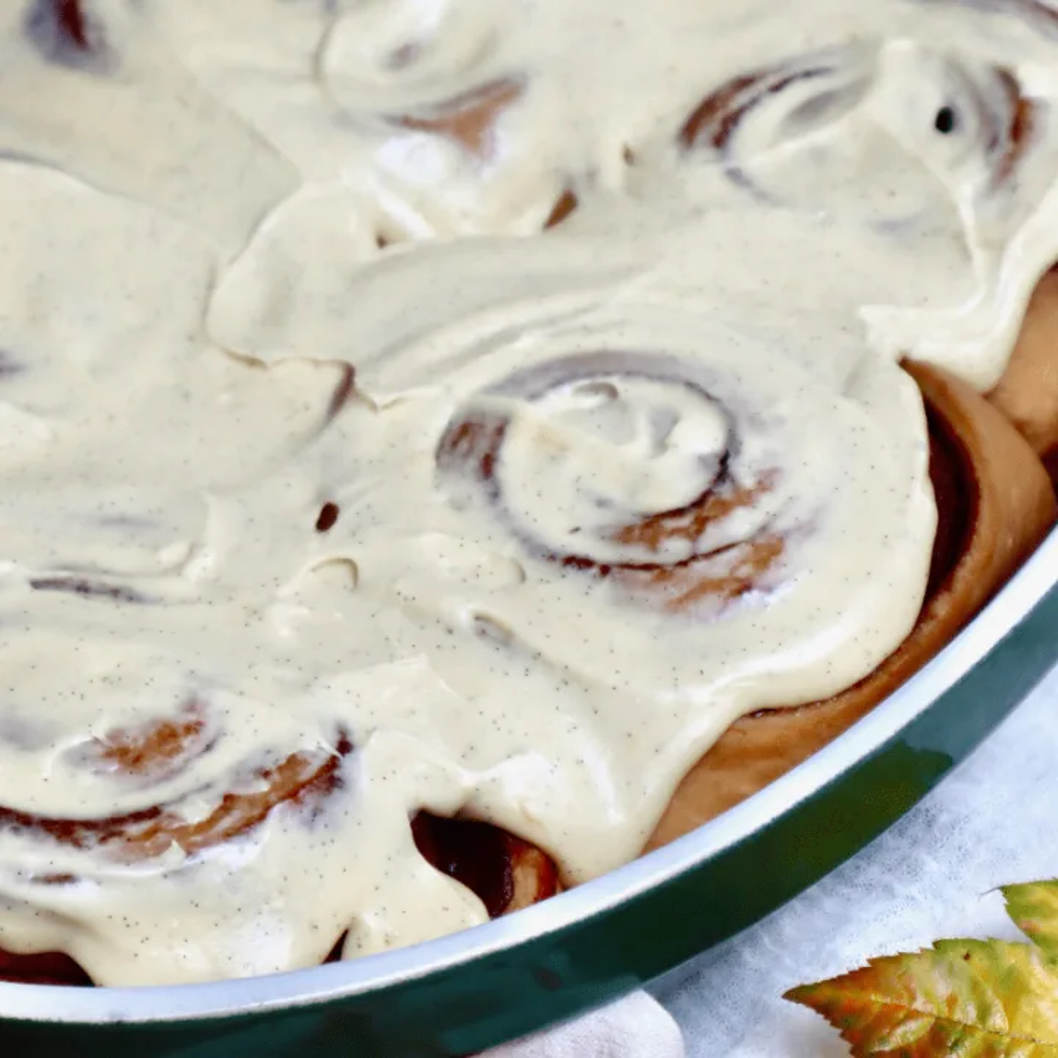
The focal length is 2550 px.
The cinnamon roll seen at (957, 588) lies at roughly 37.4 cm from the camera.
